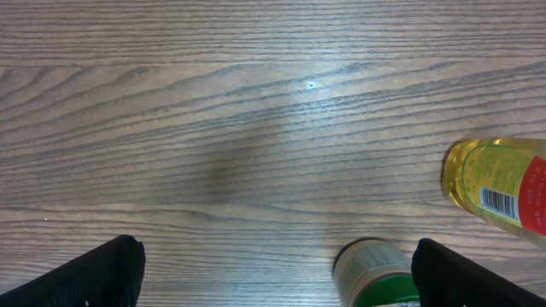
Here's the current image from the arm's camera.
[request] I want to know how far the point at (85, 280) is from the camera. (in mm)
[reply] 71 millimeters
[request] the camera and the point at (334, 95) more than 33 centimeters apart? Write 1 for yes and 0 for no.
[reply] 0
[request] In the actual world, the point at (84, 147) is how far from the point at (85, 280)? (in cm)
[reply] 20.9 centimeters
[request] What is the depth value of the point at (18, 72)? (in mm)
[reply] 234 millimeters
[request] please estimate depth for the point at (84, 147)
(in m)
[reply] 0.240 meters
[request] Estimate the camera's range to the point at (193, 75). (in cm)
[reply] 23.2 centimeters
